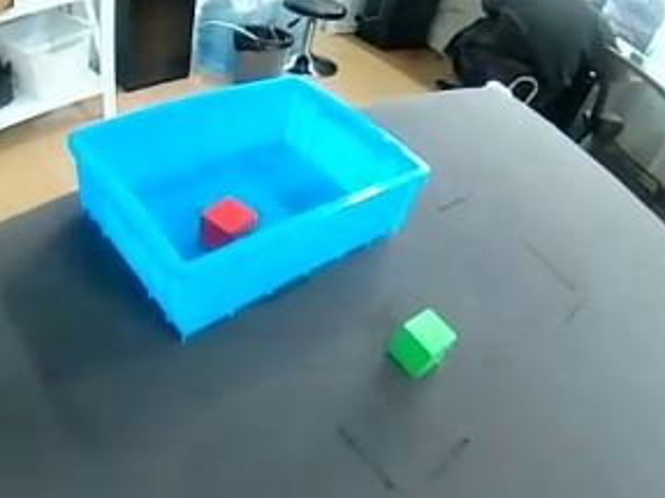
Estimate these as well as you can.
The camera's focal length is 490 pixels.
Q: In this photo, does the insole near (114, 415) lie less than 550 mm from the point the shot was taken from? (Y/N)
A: I'd need a view that shows the insole, and this one doesn't.
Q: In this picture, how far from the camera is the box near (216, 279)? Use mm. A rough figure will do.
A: 278 mm
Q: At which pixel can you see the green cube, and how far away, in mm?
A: (420, 343), 309 mm
